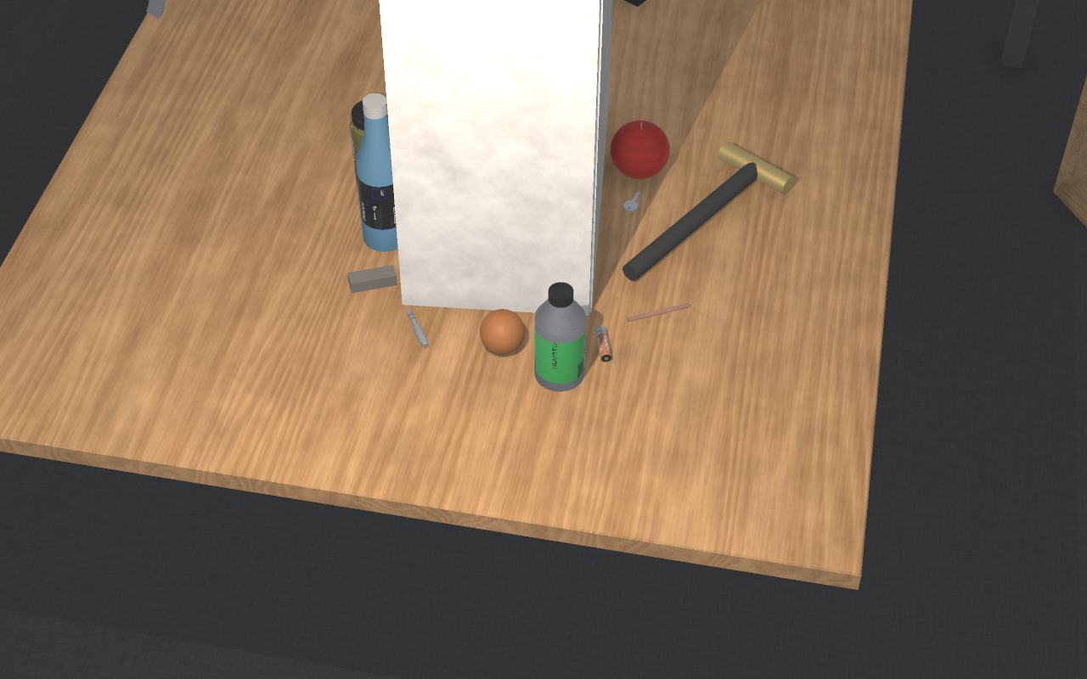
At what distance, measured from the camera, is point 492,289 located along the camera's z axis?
7.345ft

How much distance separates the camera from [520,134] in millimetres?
2048

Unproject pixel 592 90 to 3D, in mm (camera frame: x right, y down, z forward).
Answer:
(55, -281, 1992)

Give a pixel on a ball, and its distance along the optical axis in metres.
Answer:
(502,331), 2.172 metres

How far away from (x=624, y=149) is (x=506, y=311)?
336mm

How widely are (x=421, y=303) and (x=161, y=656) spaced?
75.3 cm

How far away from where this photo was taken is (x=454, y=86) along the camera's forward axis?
2003 mm

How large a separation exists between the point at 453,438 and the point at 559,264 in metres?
0.26

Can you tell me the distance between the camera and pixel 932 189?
3.34 meters

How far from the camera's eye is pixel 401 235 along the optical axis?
7.157ft

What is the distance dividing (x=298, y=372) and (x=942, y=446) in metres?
1.21

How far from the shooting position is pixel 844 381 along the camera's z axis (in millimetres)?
2186

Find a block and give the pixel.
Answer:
(372, 278)

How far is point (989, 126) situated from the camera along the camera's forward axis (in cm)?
347.1

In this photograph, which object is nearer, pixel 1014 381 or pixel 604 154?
pixel 604 154

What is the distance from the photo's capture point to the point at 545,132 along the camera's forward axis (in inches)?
80.43

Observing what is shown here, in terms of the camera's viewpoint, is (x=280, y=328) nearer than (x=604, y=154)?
Yes

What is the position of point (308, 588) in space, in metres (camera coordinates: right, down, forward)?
(-0.360, 0.382, 2.713)

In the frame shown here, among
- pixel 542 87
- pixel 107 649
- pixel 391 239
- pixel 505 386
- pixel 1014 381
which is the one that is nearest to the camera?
pixel 542 87
